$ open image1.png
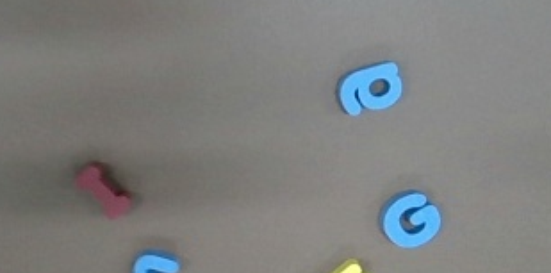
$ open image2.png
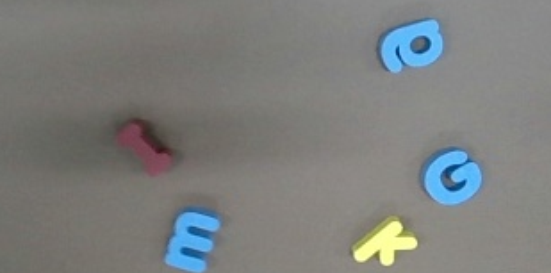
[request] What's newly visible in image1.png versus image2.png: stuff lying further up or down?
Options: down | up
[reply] up
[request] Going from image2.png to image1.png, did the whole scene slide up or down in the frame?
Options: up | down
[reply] down
